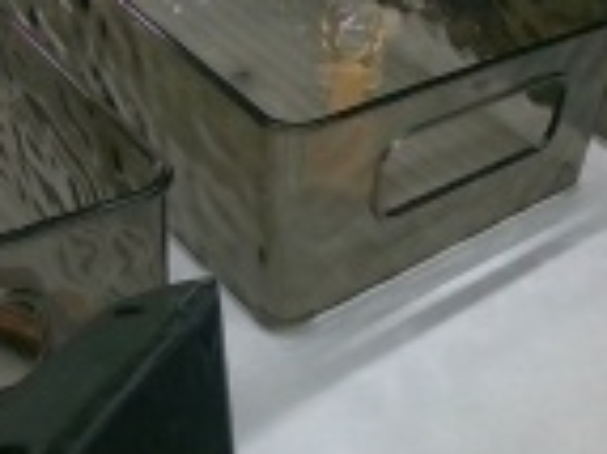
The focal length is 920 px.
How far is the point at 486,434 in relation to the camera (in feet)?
0.860

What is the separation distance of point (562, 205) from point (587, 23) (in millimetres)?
69

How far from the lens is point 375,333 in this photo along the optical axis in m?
0.292

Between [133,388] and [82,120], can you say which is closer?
[133,388]

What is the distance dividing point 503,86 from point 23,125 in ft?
0.472

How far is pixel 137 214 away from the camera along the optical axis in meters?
0.221

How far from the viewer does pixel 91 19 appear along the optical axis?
0.308m

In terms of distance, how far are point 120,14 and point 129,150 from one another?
0.070m

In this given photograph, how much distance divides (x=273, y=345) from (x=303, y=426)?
0.105 ft

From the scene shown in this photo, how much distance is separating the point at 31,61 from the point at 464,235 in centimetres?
14.6

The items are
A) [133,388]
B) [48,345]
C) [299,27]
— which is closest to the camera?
[133,388]

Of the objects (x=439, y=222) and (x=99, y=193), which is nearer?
(x=99, y=193)

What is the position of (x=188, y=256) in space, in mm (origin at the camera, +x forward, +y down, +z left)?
(314, 10, 35)

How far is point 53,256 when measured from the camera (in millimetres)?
213

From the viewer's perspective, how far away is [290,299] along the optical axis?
28.3cm

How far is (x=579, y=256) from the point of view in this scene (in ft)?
1.067

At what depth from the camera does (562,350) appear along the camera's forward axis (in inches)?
11.36

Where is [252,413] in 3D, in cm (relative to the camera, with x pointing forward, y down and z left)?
(26.7, 5.3, 1.3)

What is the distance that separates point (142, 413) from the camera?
2.97 inches

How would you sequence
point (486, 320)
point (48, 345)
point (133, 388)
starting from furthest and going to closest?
point (486, 320)
point (48, 345)
point (133, 388)

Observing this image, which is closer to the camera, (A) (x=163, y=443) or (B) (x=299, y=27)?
(A) (x=163, y=443)

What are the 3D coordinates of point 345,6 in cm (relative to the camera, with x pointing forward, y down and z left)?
(43.9, -10.3, -2.1)

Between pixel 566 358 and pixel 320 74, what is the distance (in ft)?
0.575
